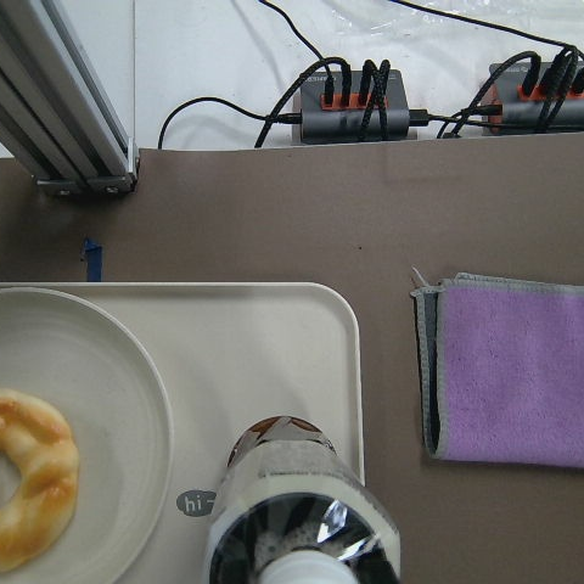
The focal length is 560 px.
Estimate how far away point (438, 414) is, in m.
0.359
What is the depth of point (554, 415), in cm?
35.1
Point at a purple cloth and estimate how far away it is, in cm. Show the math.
Position in the image: (537, 380)
Endpoints: (534, 462), (545, 285)
Apparent size = sqrt((545 - 534)^2 + (462 - 285)^2) = 177 px
True size: about 11.4 cm
Distance = focal length * true size / apparent size = 560 * 11.4 / 177 = 36.1 cm
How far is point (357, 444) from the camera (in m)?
0.361
